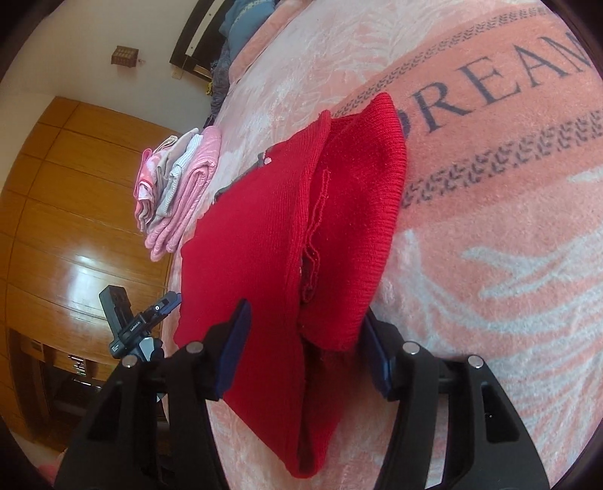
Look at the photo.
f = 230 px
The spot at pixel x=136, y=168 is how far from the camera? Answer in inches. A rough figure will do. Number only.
66
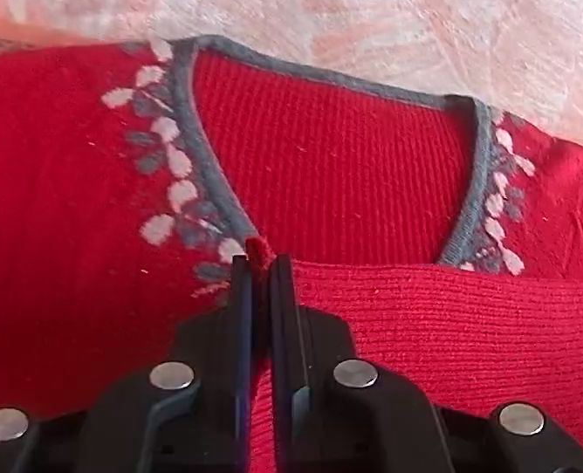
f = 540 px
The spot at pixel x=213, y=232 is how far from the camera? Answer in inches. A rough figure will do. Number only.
8
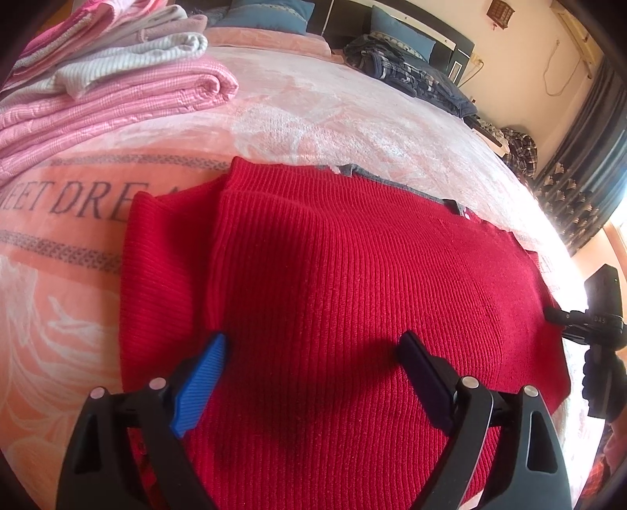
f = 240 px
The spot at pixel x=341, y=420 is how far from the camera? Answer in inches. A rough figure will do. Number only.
4
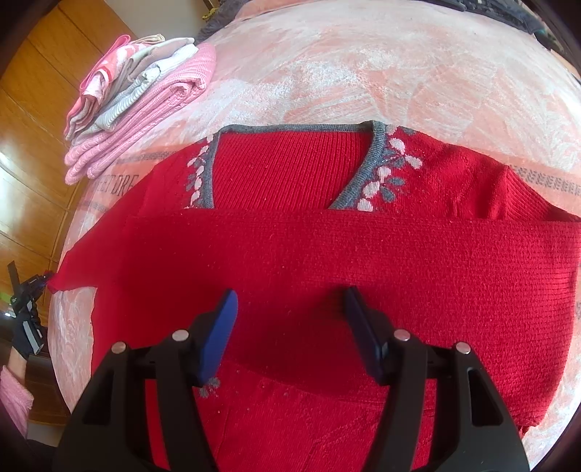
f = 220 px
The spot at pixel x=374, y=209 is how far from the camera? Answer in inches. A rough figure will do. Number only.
5
